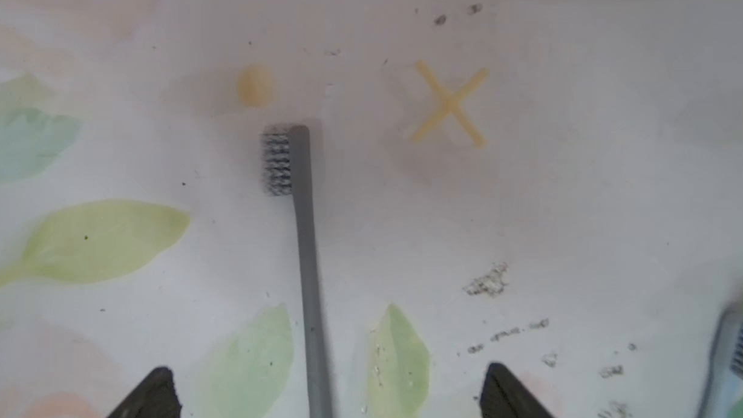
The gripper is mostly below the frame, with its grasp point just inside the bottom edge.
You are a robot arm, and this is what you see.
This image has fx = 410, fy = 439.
how far the grey toothbrush at 309,289 from gripper fingers
=> 4.5cm.
